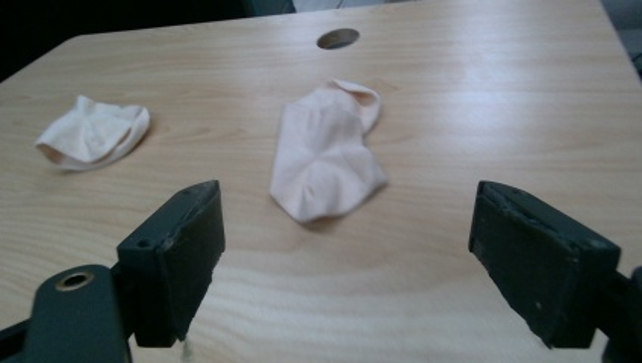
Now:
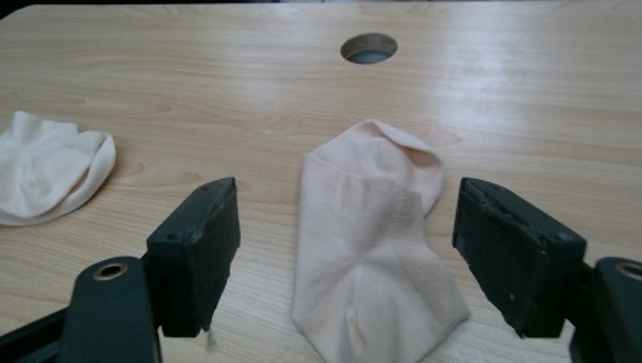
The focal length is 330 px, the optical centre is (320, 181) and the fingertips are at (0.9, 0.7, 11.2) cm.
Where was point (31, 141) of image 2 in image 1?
[89, 113]
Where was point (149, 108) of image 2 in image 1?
[172, 92]
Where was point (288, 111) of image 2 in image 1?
[275, 84]
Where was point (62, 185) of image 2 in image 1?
[113, 139]
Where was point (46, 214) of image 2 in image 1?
[102, 159]
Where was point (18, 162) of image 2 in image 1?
[82, 126]
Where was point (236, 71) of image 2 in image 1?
[237, 63]
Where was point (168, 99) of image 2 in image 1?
[187, 85]
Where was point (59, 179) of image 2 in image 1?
[111, 135]
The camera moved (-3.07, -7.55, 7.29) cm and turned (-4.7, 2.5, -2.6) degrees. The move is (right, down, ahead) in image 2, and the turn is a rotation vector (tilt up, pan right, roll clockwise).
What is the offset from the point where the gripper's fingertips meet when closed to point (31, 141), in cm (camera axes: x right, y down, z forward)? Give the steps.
Match in image 1: (89, 113)
Lens distortion: small
Without the rotation = (89, 113) rotated by (4.7, -2.5, 2.6) degrees = (65, 70)
Shift in y = 70 - 141 = -71 px
Pixels from centre = 70 - 181 = -111 px
Depth = (focal length · move down - pixels from centre · move ahead) / shift = (330 · (-7.55) - (-111) · 7.29) / (-71) = (-2491.5 - (-809.19)) / (-71) = -1682.31 / (-71) = 23.7 cm
Right of the camera ≈ -21.0 cm
Down from the camera ≈ -2.9 cm
From the fingertips = (right, down, depth) - fingertips = (-21.0, -2.9, 23.7) - (0.9, 0.7, 11.2) = (-21.9, -3.6, 12.5) cm
If I closed now, would that point be between the fingertips? no
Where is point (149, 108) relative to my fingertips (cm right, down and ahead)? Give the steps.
Match in image 1: (172, 92)
Lens distortion: small
Without the rotation = (172, 92) rotated by (4.7, -2.5, 2.6) degrees = (155, 53)
Shift in y = 53 - 108 = -55 px
Pixels from centre = 53 - 181 = -128 px
Depth = (focal length · move down - pixels from centre · move ahead) / shift = (330 · (-7.55) - (-128) · 7.29) / (-55) = (-2491.5 - (-933.12)) / (-55) = -1558.38 / (-55) = 28.3 cm
Right of the camera = (x - centre x) · depth / focal length = (149 - 320) · 28.3 / 330 = -14.7 cm
Down from the camera = (y - centre y) · depth / focal length = (108 - 181) · 28.3 / 330 = -6.3 cm
From the fingertips = (right, down, depth) - fingertips = (-14.7, -6.3, 28.3) - (0.9, 0.7, 11.2) = (-15.6, -7.0, 17.1) cm
If I closed now, would that point be between the fingertips? no
